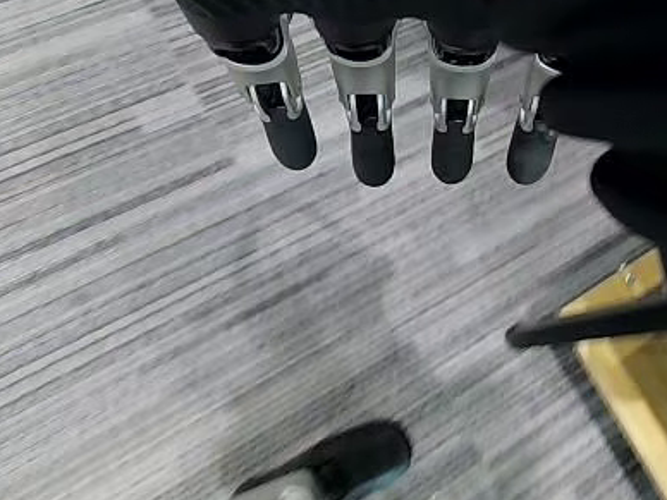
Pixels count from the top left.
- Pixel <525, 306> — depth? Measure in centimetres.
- 59.0 centimetres
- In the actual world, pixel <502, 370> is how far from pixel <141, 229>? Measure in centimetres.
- 40.6 centimetres
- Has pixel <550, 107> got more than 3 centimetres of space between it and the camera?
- yep
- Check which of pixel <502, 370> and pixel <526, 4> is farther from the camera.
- pixel <502, 370>
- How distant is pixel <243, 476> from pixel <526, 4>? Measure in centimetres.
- 54.3 centimetres
